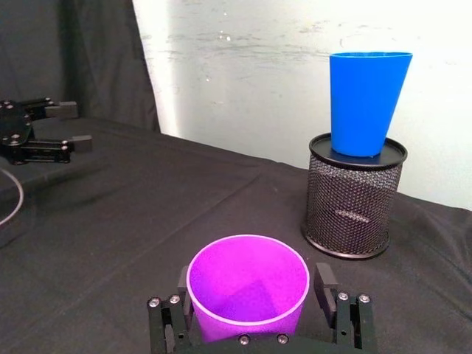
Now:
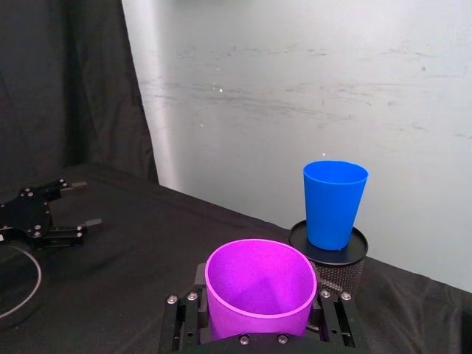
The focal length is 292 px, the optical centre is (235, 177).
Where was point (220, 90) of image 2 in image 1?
[228, 38]
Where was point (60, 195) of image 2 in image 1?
[46, 114]
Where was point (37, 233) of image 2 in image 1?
[15, 141]
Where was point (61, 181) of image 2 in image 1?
[47, 99]
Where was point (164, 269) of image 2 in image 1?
[163, 202]
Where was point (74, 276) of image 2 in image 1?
[63, 207]
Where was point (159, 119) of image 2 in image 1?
[163, 76]
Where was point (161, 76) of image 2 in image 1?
[164, 28]
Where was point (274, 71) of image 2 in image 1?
[287, 11]
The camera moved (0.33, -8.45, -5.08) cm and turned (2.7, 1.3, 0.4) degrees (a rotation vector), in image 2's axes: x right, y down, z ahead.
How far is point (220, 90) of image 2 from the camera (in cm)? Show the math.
Match in image 1: (228, 38)
Lens distortion: small
Without the rotation = (228, 38) rotated by (-2.7, -1.3, -0.4) degrees = (221, 54)
Parallax in y = 54 − 90 = -36 px
Pixels from centre = 54 − 177 = -123 px
Depth = (focal length × move down − pixels from centre × move ahead) / parallax = (292 × (-8.45) − (-123) × (-5.08)) / (-36) = (-2467.4 − 624.84) / (-36) = -3092.24 / (-36) = 85.9 cm
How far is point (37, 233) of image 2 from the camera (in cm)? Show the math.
Match in image 1: (15, 141)
Lens distortion: small
Without the rotation = (15, 141) rotated by (-2.7, -1.3, -0.4) degrees = (5, 156)
Parallax in y = 156 − 233 = -77 px
Pixels from centre = 156 − 177 = -21 px
Depth = (focal length × move down − pixels from centre × move ahead) / parallax = (292 × (-8.45) − (-21) × (-5.08)) / (-77) = (-2467.4 − 106.68) / (-77) = -2574.08 / (-77) = 33.4 cm
